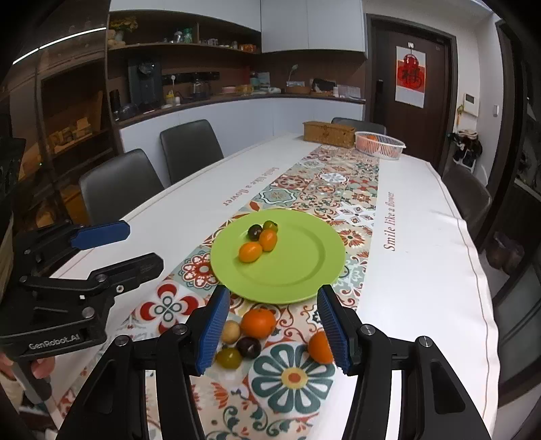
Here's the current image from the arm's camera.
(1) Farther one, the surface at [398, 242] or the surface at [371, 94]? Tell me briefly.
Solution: Looks like the surface at [371, 94].
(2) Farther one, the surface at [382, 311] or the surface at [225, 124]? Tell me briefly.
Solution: Looks like the surface at [225, 124].
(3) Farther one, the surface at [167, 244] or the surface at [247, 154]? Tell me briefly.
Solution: Looks like the surface at [247, 154].
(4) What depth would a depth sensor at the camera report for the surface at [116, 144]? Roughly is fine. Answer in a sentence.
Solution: That's 793 millimeters.
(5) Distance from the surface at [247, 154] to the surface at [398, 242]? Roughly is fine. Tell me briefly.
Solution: approx 687 millimeters
